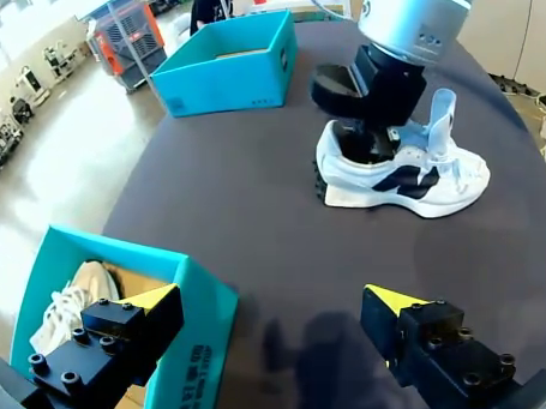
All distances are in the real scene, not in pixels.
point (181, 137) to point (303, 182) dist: 326 millimeters
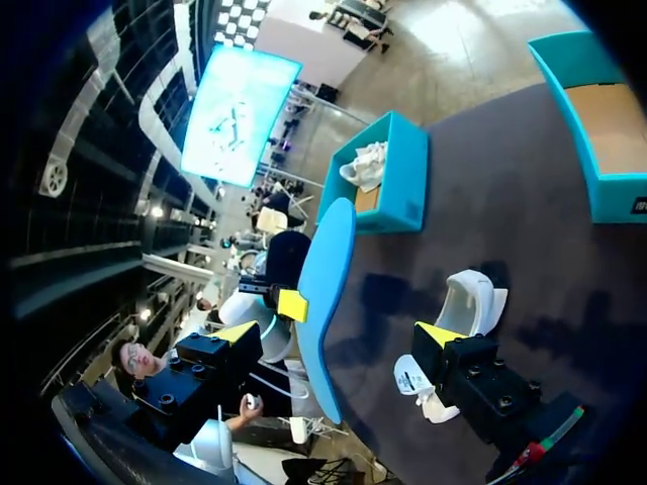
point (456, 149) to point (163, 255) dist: 7180 millimeters
